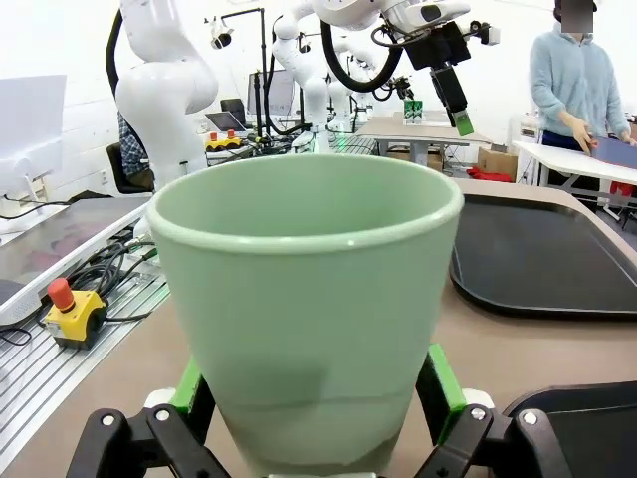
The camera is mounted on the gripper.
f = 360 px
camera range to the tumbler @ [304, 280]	6.2 centimeters.
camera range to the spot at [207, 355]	8.2 centimeters.
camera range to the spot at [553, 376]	21.9 centimeters.
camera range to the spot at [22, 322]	50.8 centimeters.
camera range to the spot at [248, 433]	9.5 centimeters.
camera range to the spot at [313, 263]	6.0 centimeters.
